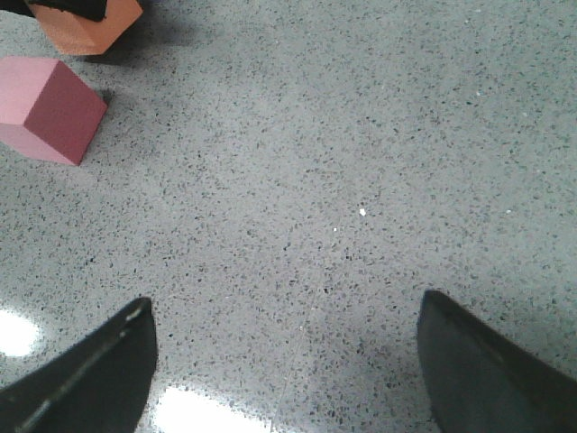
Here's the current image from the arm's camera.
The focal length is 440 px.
Find the distance between the spot at (386, 42) and the camera.
[a] 334 mm [b] 630 mm
a

Which one's further back, the spot at (391, 218) or the spot at (120, 186)?
[a] the spot at (120, 186) [b] the spot at (391, 218)
a

What depth would a depth sensor at the camera report for the spot at (83, 148)?
[a] 364 mm [b] 661 mm [c] 1199 mm
a

